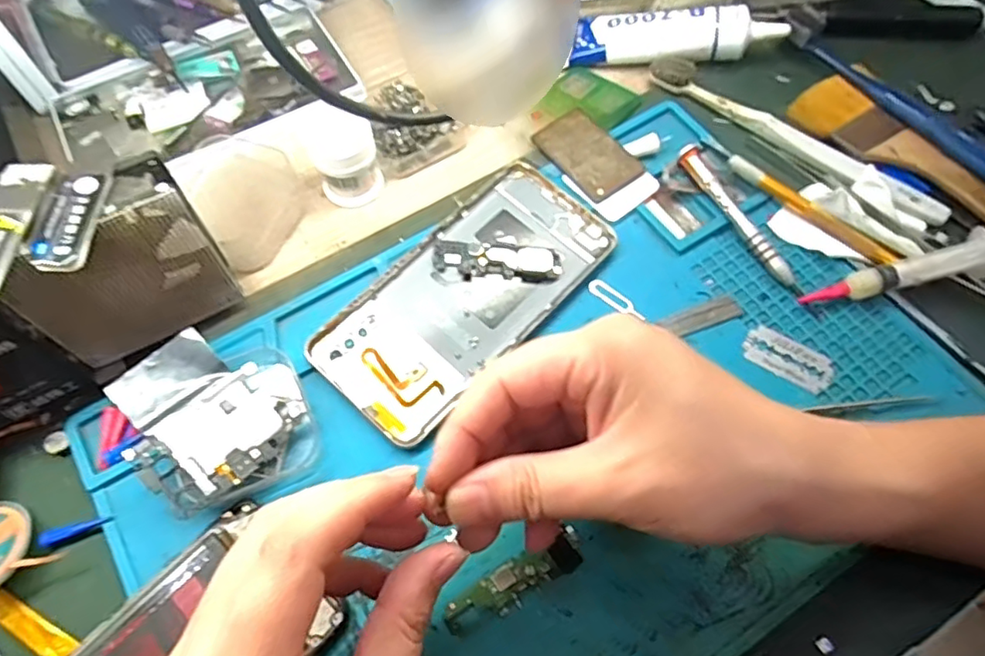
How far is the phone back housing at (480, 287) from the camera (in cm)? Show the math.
Edge pixels: (352, 404), (565, 193)
Physical size ~ 15.5 cm
Apparent size = sqrt((565 - 352)**2 + (404 - 193)**2) = 300 px
Focal length ~ 590 px
Depth = focal length * physical size / apparent size = 590 * 15.5 / 300 = 30.5 cm
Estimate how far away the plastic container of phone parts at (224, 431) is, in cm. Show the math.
Edge pixels: (136, 471), (306, 400)
Physical size ~ 8.4 cm
Apparent size = sqrt((306 - 136)**2 + (471 - 400)**2) = 184 px
Depth = focal length * physical size / apparent size = 590 * 8.4 / 184 = 26.9 cm
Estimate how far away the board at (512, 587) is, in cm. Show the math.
Edge pixels: (445, 624), (578, 541)
Physical size ~ 6.6 cm
Apparent size = sqrt((578 - 445)**2 + (624 - 541)**2) = 157 px
Depth = focal length * physical size / apparent size = 590 * 6.6 / 157 = 24.8 cm
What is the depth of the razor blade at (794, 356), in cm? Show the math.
Edge pixels: (745, 337), (832, 382)
Physical size ~ 4.8 cm
Apparent size = sqrt((832 - 745)**2 + (382 - 337)**2) = 98 px
Depth = focal length * physical size / apparent size = 590 * 4.8 / 98 = 28.9 cm
